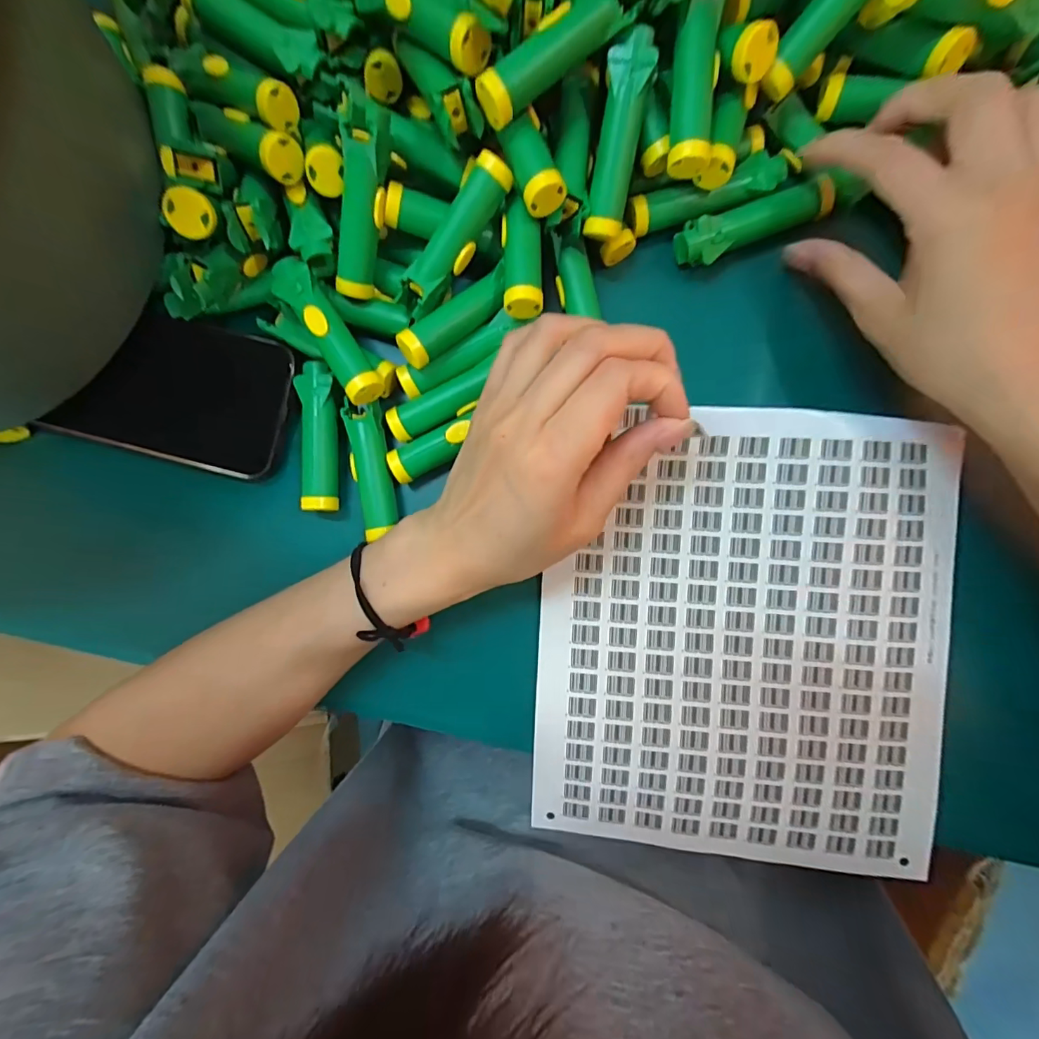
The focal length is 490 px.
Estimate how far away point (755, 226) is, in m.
0.247
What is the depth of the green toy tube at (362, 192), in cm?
24.0
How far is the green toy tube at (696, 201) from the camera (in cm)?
26.2
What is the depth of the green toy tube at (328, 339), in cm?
25.6
